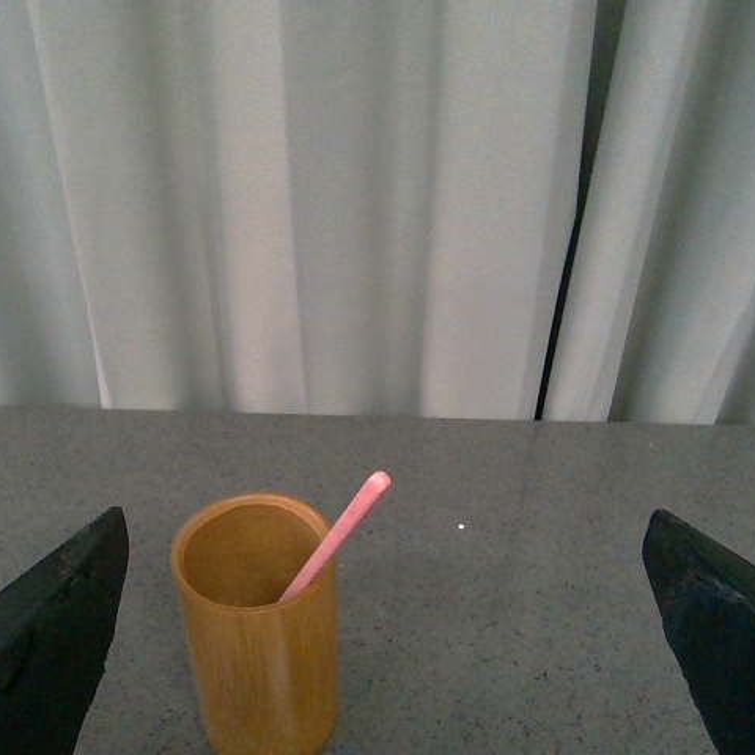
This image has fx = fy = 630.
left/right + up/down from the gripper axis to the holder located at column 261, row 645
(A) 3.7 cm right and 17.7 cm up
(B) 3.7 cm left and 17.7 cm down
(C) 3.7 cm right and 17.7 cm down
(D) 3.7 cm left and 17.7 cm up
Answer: (B) 3.7 cm left and 17.7 cm down
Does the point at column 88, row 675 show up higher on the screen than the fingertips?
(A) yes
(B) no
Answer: (B) no
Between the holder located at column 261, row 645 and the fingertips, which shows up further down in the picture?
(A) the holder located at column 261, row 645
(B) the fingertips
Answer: (A) the holder located at column 261, row 645
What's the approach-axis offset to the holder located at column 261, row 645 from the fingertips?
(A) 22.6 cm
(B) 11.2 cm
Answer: (B) 11.2 cm
